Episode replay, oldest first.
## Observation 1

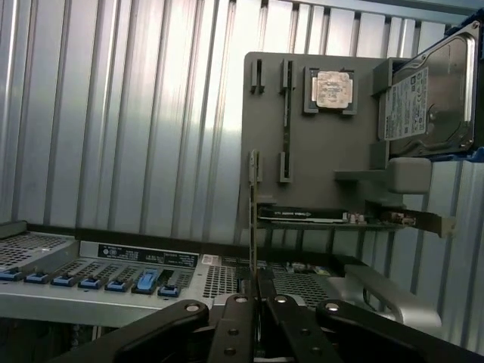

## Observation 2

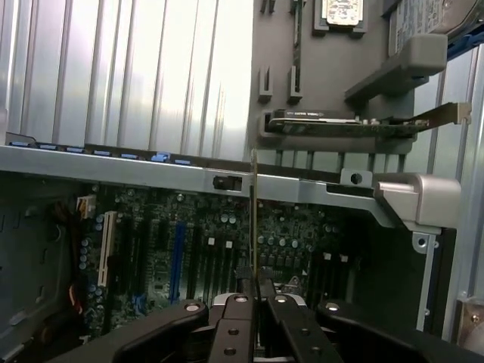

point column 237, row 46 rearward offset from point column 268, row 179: 16 cm.
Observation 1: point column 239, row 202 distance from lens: 37 cm.
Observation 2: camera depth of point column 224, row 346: 8 cm.
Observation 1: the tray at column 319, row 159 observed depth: 37 cm.
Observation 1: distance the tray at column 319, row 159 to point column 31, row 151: 35 cm.
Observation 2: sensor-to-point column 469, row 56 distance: 39 cm.
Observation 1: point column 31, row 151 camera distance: 36 cm.
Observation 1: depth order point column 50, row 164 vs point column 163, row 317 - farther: Point column 50, row 164.
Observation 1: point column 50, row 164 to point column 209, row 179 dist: 20 cm.
